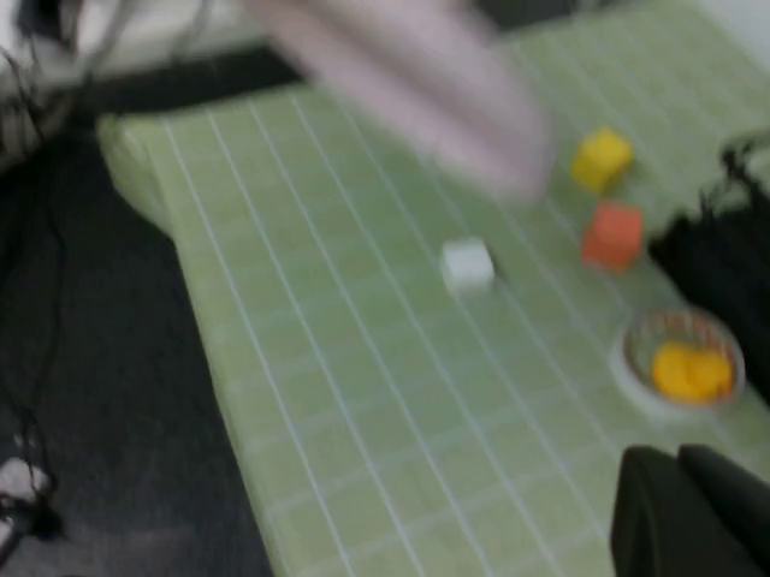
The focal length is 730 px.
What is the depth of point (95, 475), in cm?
119.3
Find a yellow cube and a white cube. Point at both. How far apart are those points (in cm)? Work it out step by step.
Yellow cube: at (605, 153), depth ≈ 61.5 cm
White cube: at (466, 259), depth ≈ 54.9 cm
Gap across the image ≈ 15.5 cm
Depth gap = 61.5 - 54.9 = 6.6 cm
Straight-line distance = √(gap across the image² + depth gap²) = √(15.5² + 6.6²) = 16.8 cm
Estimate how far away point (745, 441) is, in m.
0.504
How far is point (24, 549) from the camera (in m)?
1.128
